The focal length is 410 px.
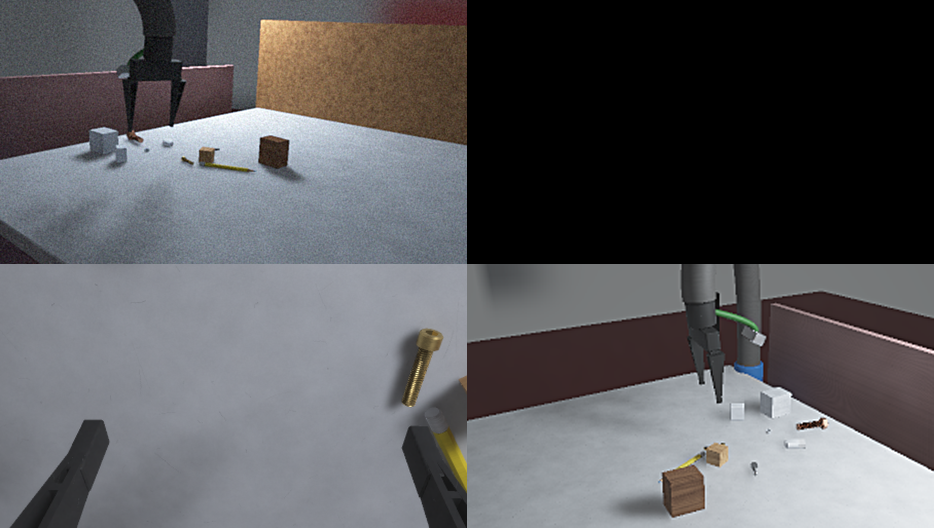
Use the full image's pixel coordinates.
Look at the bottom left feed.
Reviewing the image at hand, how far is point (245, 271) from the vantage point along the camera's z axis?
20.7 cm

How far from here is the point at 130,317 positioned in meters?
0.23

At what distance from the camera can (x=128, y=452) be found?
0.29 metres

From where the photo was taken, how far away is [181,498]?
1.020 ft

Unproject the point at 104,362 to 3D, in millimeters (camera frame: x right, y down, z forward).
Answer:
(-76, -21, 247)

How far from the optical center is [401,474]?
28.0cm

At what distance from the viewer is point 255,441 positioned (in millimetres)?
273

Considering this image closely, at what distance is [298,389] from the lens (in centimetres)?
24.7

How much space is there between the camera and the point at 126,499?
31.6 centimetres

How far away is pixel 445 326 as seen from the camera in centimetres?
21.5
